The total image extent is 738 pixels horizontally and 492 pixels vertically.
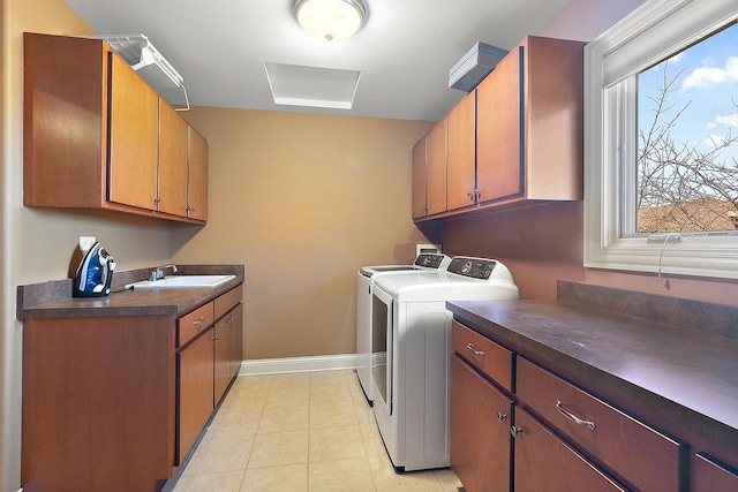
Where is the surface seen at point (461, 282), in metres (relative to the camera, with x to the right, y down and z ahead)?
(0.49, 0.20, 1.67)

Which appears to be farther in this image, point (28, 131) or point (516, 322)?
point (28, 131)

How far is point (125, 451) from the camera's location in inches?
53.3

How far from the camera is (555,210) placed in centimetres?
160

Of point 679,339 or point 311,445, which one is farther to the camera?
point 311,445

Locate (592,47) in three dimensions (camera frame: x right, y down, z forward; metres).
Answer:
(0.97, -0.86, 1.37)

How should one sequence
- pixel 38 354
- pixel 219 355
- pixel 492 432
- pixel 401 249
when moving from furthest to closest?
pixel 401 249 → pixel 219 355 → pixel 38 354 → pixel 492 432

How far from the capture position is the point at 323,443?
1.86 meters

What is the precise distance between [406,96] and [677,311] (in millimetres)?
2193

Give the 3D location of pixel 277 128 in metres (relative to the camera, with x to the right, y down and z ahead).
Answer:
(-0.82, -1.06, 2.84)

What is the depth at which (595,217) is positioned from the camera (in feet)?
4.49

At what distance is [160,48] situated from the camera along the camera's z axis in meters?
1.93

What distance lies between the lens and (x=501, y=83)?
1511 mm

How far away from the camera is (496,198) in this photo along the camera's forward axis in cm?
158

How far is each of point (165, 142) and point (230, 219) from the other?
0.90 m

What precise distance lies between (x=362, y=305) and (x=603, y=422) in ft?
6.28

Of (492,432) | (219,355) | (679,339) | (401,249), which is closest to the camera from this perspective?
(679,339)

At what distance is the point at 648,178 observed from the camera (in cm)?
129

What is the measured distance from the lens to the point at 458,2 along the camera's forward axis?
1559mm

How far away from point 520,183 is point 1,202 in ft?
7.02

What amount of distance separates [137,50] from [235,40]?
1.67 feet

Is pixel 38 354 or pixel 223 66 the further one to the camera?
pixel 223 66

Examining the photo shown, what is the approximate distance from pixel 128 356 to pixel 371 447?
134cm
